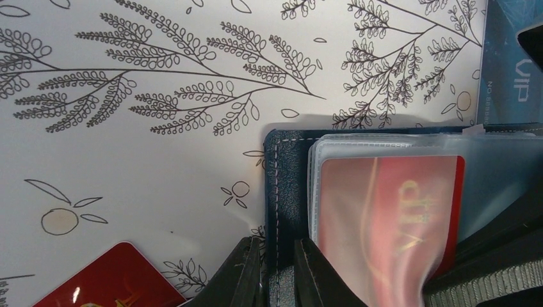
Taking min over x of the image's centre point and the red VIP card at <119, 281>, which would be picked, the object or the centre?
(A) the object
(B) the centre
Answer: A
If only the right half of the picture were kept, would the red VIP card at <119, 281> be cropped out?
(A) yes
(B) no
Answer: A
